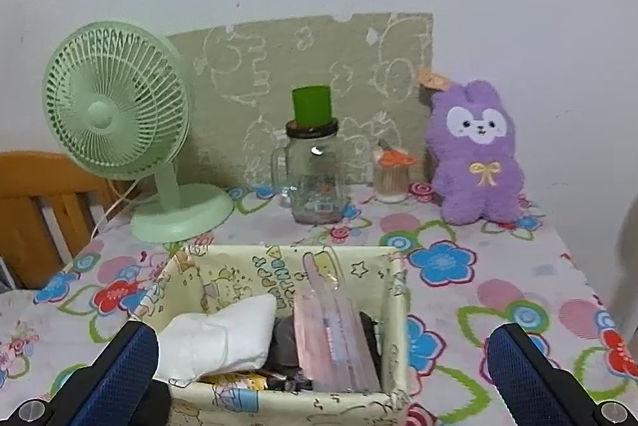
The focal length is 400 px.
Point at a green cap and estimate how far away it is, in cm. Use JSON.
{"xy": [312, 103], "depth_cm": 49.6}
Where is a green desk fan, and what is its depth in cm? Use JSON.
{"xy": [118, 100], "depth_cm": 41.1}
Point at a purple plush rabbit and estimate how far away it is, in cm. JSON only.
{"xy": [470, 135], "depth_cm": 51.9}
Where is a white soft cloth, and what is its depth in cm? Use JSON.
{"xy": [229, 339], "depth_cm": 24.5}
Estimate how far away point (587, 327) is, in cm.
32.7
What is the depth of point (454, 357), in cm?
32.8
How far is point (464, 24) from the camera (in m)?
0.542
